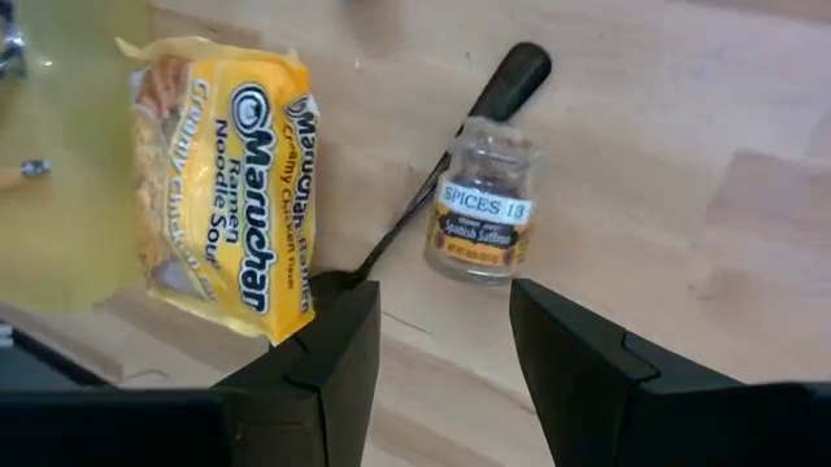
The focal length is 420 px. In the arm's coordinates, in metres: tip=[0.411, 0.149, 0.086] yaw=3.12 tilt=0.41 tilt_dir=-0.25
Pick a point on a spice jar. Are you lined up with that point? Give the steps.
Spice jar: pixel (481, 217)
Spot straight below the gripper: (498, 247)
Gap right in the image: about -0.006 m
Gap up in the image: about 0.011 m
Image right, in the arm's axes = (cos(yaw), sin(yaw)) = (cos(3.12), sin(3.12)) = (-1.000, 0.022)
Image up, in the arm's axes = (-sin(yaw), cos(yaw)) = (-0.022, -1.000)
Move = gap right * image right + gap up * image up = -0.006 * (-1.000, 0.022) + 0.011 * (-0.022, -1.000) = (0.006, -0.011) m
New position = tip + move = (0.411, 0.149) + (0.006, -0.011) = (0.417, 0.138) m
Distance to move = sqrt(0.006^2 + (-0.011)^2) = 0.013 m
Lined up (within 0.02 m)? 0.013 < 0.02, so yes
